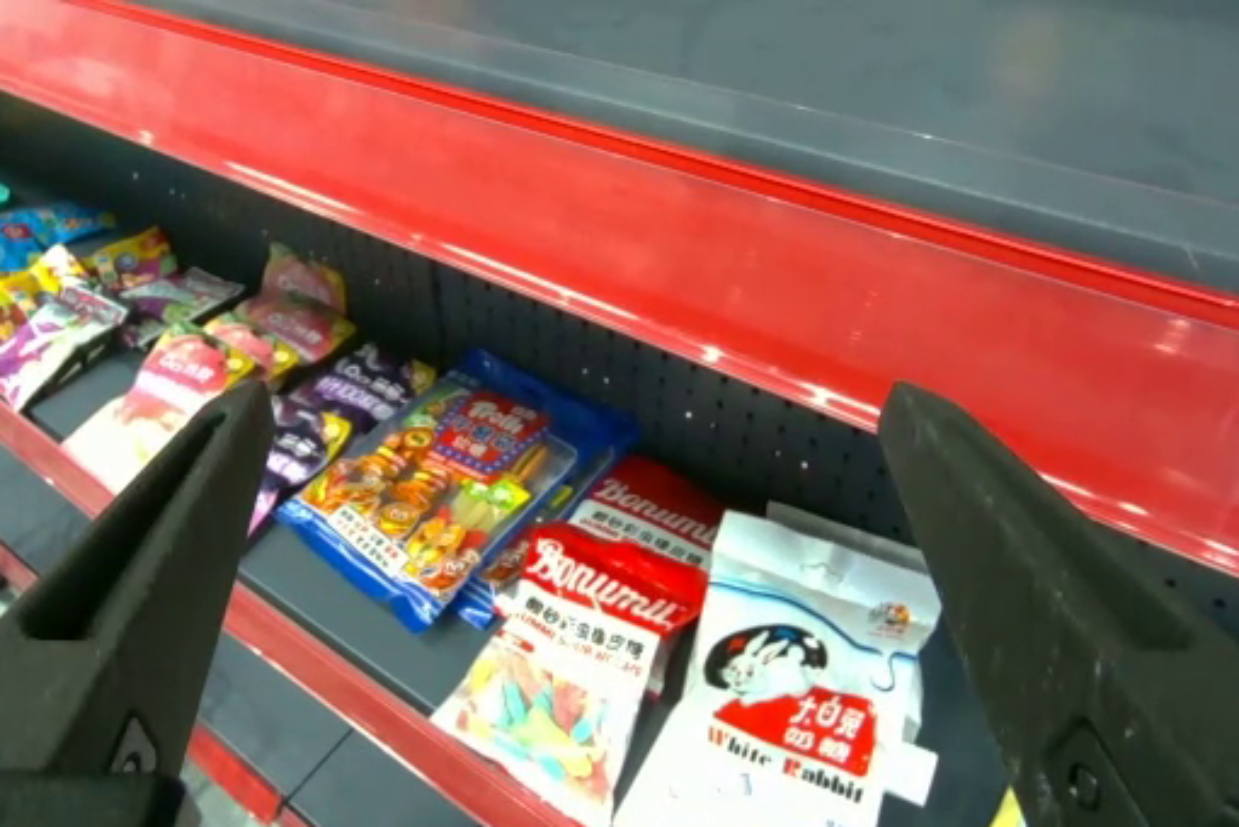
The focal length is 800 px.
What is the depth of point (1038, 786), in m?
0.086
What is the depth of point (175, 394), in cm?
70.2
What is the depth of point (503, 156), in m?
0.184
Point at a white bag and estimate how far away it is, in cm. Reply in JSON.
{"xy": [806, 704], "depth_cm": 47.4}
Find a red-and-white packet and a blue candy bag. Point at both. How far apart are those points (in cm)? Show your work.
Red-and-white packet: pixel (587, 607), depth ≈ 51.9 cm
Blue candy bag: pixel (440, 474), depth ≈ 62.7 cm
Difference across the image ≈ 13.4 cm
Depth difference = 62.7 - 51.9 = 10.8 cm
Distance = sqrt(difference across the image^2 + depth difference^2) = sqrt(13.4^2 + 10.8^2) = 17.2 cm
